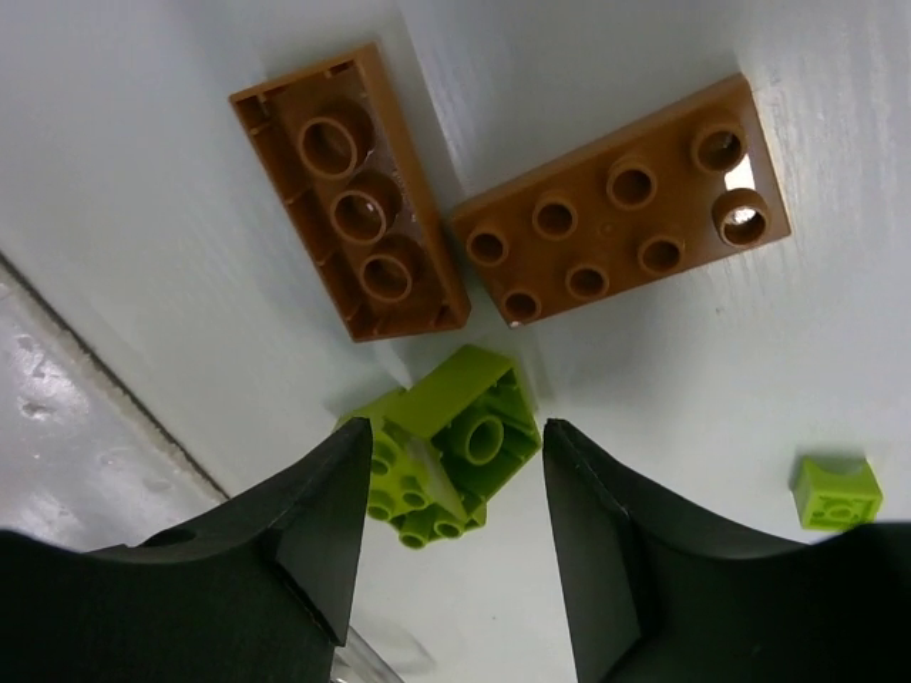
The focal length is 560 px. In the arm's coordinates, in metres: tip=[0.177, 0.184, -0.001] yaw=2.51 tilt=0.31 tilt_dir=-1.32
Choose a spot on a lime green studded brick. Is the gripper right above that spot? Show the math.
Lime green studded brick: pixel (453, 427)
Spot straight below the gripper: (455, 429)
Error right in the image ≈ 0.001 m
Error up in the image ≈ 0.005 m
Image right, in the arm's axes = (cos(yaw), sin(yaw)) = (cos(2.51), sin(2.51)) = (-0.807, 0.590)
Image up, in the arm's axes = (-sin(yaw), cos(yaw)) = (-0.590, -0.807)
Move = error right * image right + error up * image up = 0.001 * (-0.807, 0.590) + 0.005 * (-0.590, -0.807) = (-0.004, -0.003) m
New position = tip + move = (0.177, 0.184) + (-0.004, -0.003) = (0.173, 0.181) m
Distance to move = sqrt((-0.004)^2 + (-0.003)^2) = 0.005 m
Lined up (within 0.02 m)? 0.005 < 0.02, so yes
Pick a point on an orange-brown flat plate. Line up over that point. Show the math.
Orange-brown flat plate: pixel (349, 192)
Spot straight below the gripper: (455, 429)
Error right in the image ≈ -0.024 m
Error up in the image ≈ 0.060 m
Image right, in the arm's axes = (cos(yaw), sin(yaw)) = (cos(2.51), sin(2.51)) = (-0.807, 0.590)
Image up, in the arm's axes = (-sin(yaw), cos(yaw)) = (-0.590, -0.807)
Move = error right * image right + error up * image up = -0.024 * (-0.807, 0.590) + 0.060 * (-0.590, -0.807) = (-0.016, -0.063) m
New position = tip + move = (0.177, 0.184) + (-0.016, -0.063) = (0.161, 0.121) m
Distance to move = sqrt((-0.016)^2 + (-0.063)^2) = 0.065 m
Lined up already (within 0.02 m)? 0.065 >= 0.02, so no
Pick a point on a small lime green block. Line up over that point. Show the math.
Small lime green block: pixel (836, 491)
Spot straight below the gripper: (455, 429)
Error right in the image ≈ 0.099 m
Error up in the image ≈ -0.008 m
Image right, in the arm's axes = (cos(yaw), sin(yaw)) = (cos(2.51), sin(2.51)) = (-0.807, 0.590)
Image up, in the arm's axes = (-sin(yaw), cos(yaw)) = (-0.590, -0.807)
Move = error right * image right + error up * image up = 0.099 * (-0.807, 0.590) + (-0.008) * (-0.590, -0.807) = (-0.075, 0.065) m
New position = tip + move = (0.177, 0.184) + (-0.075, 0.065) = (0.102, 0.249) m
Distance to move = sqrt((-0.075)^2 + 0.065^2) = 0.099 m
Lined up already (within 0.02 m)? 0.099 >= 0.02, so no
